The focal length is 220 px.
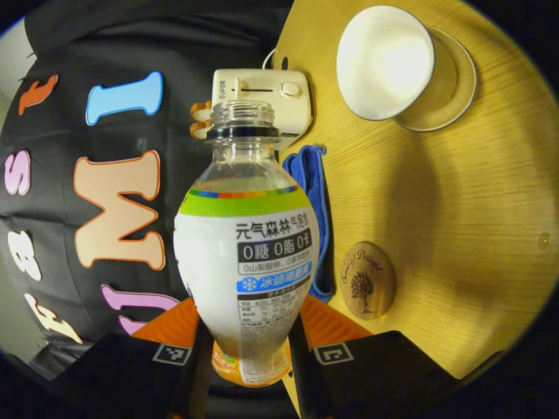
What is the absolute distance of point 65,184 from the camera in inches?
19.96

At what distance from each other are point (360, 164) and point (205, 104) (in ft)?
1.114

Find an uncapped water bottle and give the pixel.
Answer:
(246, 243)

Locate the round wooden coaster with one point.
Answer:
(367, 280)

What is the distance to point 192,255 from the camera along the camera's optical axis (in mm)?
70

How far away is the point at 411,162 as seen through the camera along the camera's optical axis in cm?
16.6

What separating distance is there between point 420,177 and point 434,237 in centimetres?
5.7

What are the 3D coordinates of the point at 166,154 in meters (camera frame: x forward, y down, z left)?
(0.608, -0.198, 0.355)

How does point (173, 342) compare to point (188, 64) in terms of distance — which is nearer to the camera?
point (173, 342)

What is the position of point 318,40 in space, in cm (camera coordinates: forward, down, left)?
(28.7, -35.3, -8.8)

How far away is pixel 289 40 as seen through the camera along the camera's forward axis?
43.4 cm

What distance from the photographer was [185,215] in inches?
2.89

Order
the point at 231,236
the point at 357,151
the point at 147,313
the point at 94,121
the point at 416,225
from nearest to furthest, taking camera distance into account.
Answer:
the point at 231,236 < the point at 416,225 < the point at 357,151 < the point at 94,121 < the point at 147,313

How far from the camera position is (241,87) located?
0.322m

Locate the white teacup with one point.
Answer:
(385, 63)

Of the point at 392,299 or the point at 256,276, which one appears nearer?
the point at 256,276

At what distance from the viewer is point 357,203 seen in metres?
0.261

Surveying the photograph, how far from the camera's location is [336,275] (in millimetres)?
308

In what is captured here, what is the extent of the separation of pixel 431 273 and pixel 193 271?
0.176m

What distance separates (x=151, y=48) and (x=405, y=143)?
0.893m
